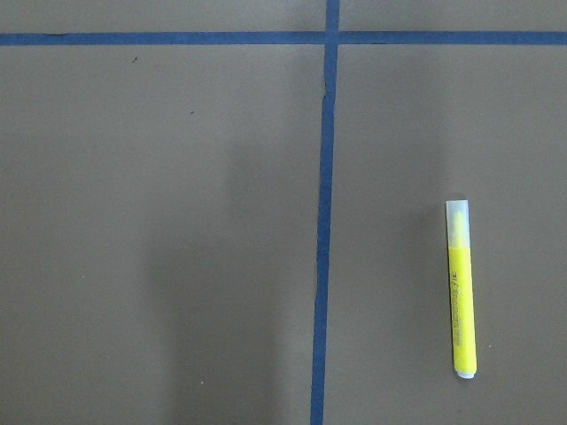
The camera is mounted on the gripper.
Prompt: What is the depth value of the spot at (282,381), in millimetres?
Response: Roughly 327 millimetres from the viewpoint.

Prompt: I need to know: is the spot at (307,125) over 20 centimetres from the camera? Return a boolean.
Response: True

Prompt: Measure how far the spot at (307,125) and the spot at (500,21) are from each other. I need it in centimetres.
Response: About 16.6 centimetres.

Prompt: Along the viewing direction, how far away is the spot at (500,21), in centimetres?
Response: I'd estimate 31.2 centimetres.

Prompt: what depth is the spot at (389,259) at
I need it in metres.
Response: 0.320 metres from the camera.

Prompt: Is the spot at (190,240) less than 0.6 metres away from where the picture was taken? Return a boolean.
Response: True

